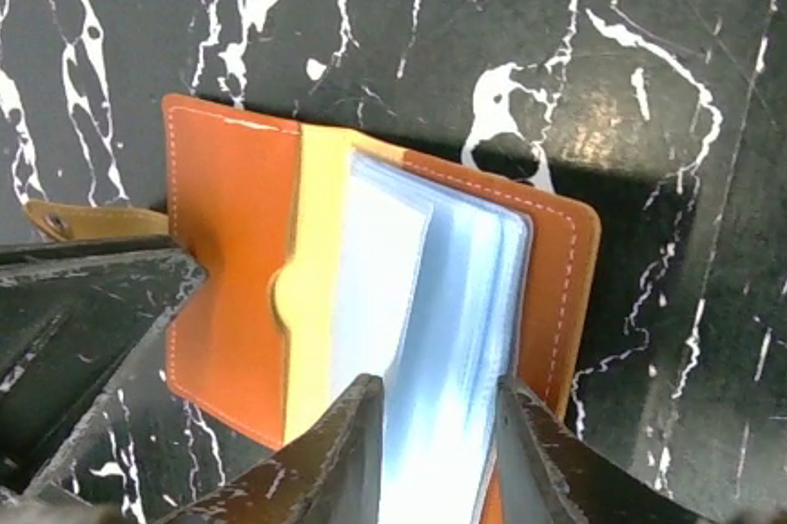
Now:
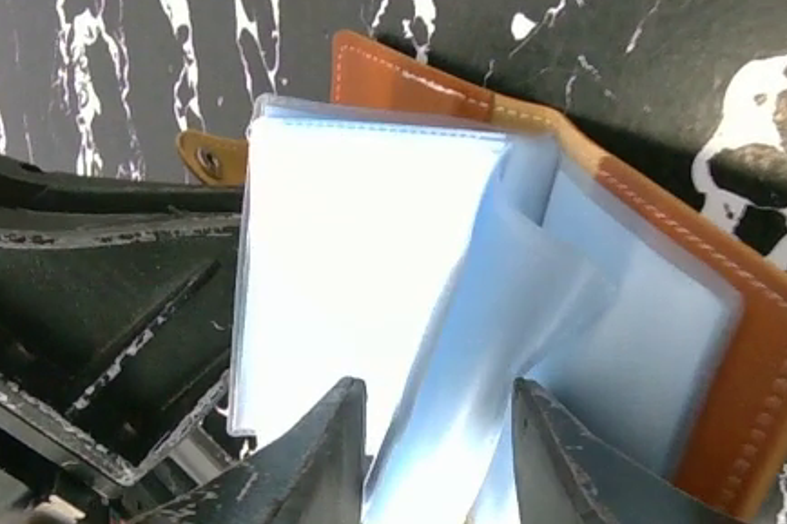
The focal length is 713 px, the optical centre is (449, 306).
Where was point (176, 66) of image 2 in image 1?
[12, 147]
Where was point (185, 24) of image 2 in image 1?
[17, 107]
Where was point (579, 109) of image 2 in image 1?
[370, 127]
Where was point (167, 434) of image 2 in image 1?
[48, 461]
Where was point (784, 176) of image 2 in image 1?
[525, 153]
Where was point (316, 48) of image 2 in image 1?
[145, 111]
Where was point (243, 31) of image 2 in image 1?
[75, 106]
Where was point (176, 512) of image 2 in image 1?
on the gripper
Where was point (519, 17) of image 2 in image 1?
[312, 62]
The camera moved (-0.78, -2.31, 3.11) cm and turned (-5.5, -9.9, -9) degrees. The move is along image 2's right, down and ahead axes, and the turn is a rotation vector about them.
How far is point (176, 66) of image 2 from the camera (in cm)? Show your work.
In image 1: (12, 147)
Lens distortion: small
Corrected for the turn = (12, 147) rotated by (5.5, 9.9, 9) degrees = (189, 35)
Disparity in y = 35 - 66 = -31 px
Pixels from centre = 35 - 306 = -271 px
Depth = (focal length · move down - pixels from centre · move ahead) / disparity = (713 · (-2.31) - (-271) · 3.11) / (-31) = (-1647.03 - (-842.81)) / (-31) = -804.22 / (-31) = 25.9 cm
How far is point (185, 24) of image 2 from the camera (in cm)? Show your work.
In image 1: (17, 107)
Lens distortion: small
Corrected for the turn = (17, 107) rotated by (5.5, 9.9, 9) degrees = (198, -3)
Disparity in y = -3 - 24 = -27 px
Pixels from centre = -3 - 306 = -309 px
Depth = (focal length · move down - pixels from centre · move ahead) / disparity = (713 · (-2.31) - (-309) · 3.11) / (-27) = (-1647.03 - (-960.99)) / (-27) = -686.04 / (-27) = 25.4 cm
